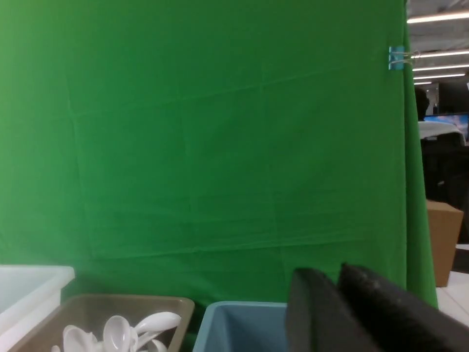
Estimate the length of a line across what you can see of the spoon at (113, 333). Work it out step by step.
Real span ≈ 4.2 cm
Endpoints: (103, 333), (131, 333)
Span in pixels = 131 - 103 = 28 px
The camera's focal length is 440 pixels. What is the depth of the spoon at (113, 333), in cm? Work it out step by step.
Depth = focal length * real span / span in pixels = 440 * 4.2 / 28 = 66.0 cm
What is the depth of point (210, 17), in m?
0.683
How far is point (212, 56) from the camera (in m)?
0.689
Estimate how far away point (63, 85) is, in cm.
76.5
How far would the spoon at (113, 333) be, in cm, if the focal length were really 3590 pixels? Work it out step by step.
Depth = focal length * real span / span in pixels = 3590 * 4.2 / 28 = 538.5 cm
